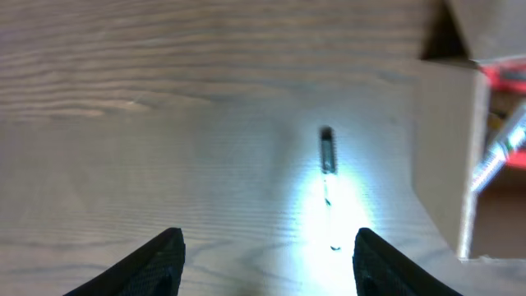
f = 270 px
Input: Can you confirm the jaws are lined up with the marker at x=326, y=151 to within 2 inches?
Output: nope
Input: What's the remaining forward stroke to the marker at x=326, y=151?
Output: 7.0 inches
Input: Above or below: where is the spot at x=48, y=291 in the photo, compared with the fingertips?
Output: below
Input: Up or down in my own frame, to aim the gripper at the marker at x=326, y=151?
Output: down
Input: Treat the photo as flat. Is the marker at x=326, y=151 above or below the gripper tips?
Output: above
